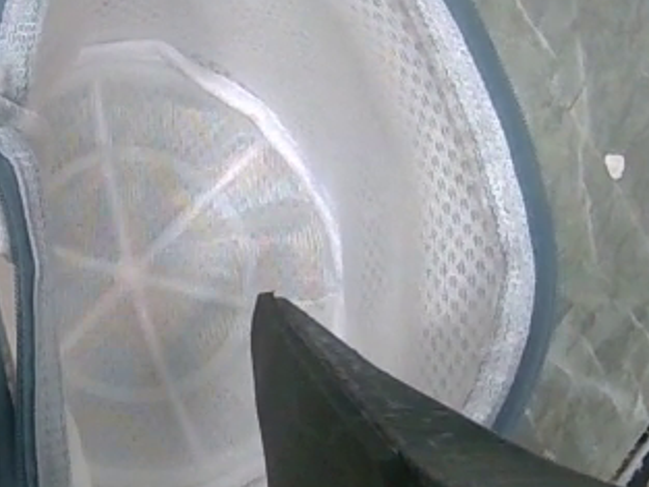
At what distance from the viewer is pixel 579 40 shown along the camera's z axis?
1.312 feet

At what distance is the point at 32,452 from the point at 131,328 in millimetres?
149

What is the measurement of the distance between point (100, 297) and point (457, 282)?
0.432 feet

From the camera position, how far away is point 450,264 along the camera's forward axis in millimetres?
237

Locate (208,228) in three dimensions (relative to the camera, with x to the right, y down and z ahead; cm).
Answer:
(-4.3, -0.5, 32.9)

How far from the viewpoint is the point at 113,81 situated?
0.31 m

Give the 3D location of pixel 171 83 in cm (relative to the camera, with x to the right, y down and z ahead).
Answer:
(-5.6, -5.8, 32.0)

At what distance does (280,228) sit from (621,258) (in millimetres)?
139

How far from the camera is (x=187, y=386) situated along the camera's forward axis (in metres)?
0.32

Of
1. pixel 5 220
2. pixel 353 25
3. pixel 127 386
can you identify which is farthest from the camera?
pixel 127 386

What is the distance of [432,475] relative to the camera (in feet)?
0.26

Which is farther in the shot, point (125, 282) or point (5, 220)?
point (125, 282)

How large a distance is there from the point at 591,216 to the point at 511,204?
17.4 centimetres

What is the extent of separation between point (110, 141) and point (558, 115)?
7.30 inches

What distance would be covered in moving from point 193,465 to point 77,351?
0.188ft

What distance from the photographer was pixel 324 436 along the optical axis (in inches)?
4.11

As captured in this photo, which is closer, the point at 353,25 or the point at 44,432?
the point at 44,432

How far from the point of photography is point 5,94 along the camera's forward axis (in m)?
0.17

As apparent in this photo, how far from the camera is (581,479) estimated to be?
83 millimetres

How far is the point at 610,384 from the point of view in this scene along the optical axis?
1.243 ft

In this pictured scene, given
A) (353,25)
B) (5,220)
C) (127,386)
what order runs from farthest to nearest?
(127,386) > (353,25) > (5,220)

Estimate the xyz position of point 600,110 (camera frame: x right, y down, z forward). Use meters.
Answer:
(0.108, -0.055, 0.397)
